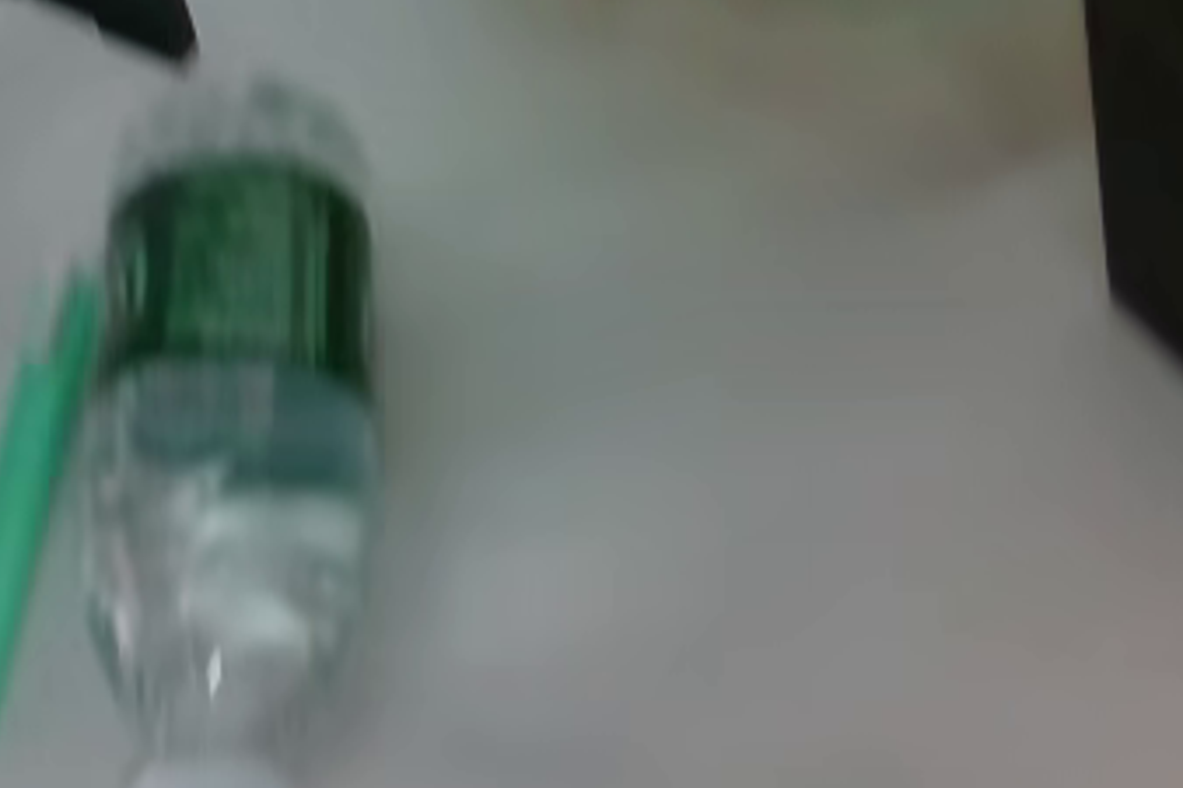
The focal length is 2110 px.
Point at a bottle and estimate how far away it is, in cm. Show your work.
Position in the image: (229, 460)
Opposite edges: (85, 481), (376, 481)
Size in the image = 376 − 85 = 291 px
Real size ≈ 5.8 cm
Distance = focal length × real size / size in the image = 2110 × 5.8 / 291 = 42.1 cm
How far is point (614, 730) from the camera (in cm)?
40.5
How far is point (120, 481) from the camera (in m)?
0.415
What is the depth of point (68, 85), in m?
0.572
